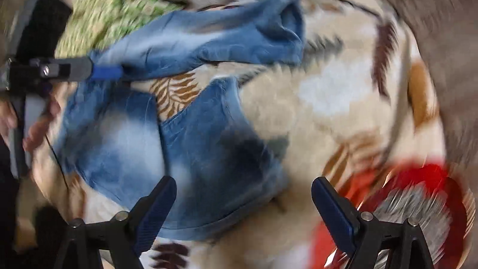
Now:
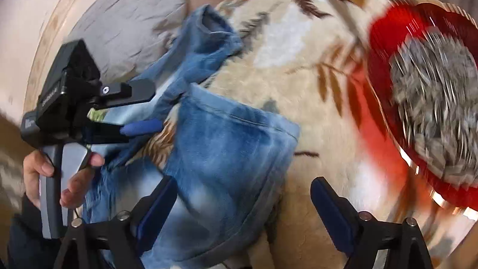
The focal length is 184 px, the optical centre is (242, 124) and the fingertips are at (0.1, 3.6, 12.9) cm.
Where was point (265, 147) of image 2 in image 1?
[253, 184]
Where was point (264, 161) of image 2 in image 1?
[245, 195]
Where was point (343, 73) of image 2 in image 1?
[354, 167]
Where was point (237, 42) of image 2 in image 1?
[298, 55]
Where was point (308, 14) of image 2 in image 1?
[374, 81]
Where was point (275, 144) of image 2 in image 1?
[261, 188]
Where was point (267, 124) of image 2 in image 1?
[267, 168]
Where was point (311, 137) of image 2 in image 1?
[291, 199]
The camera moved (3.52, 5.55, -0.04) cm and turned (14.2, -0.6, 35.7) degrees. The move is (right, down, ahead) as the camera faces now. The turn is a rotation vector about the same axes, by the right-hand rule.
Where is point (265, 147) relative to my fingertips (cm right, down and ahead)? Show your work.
Match in image 1: (253, 184)
Lens distortion: small
Without the rotation = (253, 184) rotated by (-14.2, 0.6, -35.7) degrees = (308, 216)
Parallax in y = 216 - 147 = 69 px
Pixels from centre = 216 - 124 = 92 px
Depth = (focal length · move down - pixels from centre · move ahead) / parallax = (184 · 5.55 - 92 · (-0.04)) / 69 = (1021.2 - (-3.68)) / 69 = 1024.88 / 69 = 14.9 cm
Right of the camera = (x - centre x) · depth / focal length = (265 - 242) · 14.9 / 184 = 1.9 cm
Down from the camera = (y - centre y) · depth / focal length = (147 - 124) · 14.9 / 184 = 1.9 cm
From the fingertips = (right, down, depth) - fingertips = (1.9, 1.9, 14.9) - (0.1, 3.6, 12.9) = (1.8, -1.7, 2.0) cm
Would closing now pinch that exact spot? no
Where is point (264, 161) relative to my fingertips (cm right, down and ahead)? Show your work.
Match in image 1: (245, 195)
Lens distortion: small
Without the rotation = (245, 195) rotated by (-14.2, 0.6, -35.7) degrees = (309, 232)
Parallax in y = 232 - 161 = 71 px
Pixels from centre = 232 - 124 = 108 px
Depth = (focal length · move down - pixels from centre · move ahead) / parallax = (184 · 5.55 - 108 · (-0.04)) / 71 = (1021.2 - (-4.32)) / 71 = 1025.52 / 71 = 14.4 cm
Right of the camera = (x - centre x) · depth / focal length = (264 - 242) · 14.4 / 184 = 1.7 cm
Down from the camera = (y - centre y) · depth / focal length = (161 - 124) · 14.4 / 184 = 2.9 cm
From the fingertips = (right, down, depth) - fingertips = (1.7, 2.9, 14.4) - (0.1, 3.6, 12.9) = (1.6, -0.7, 1.5) cm
Would closing now pinch that exact spot? no
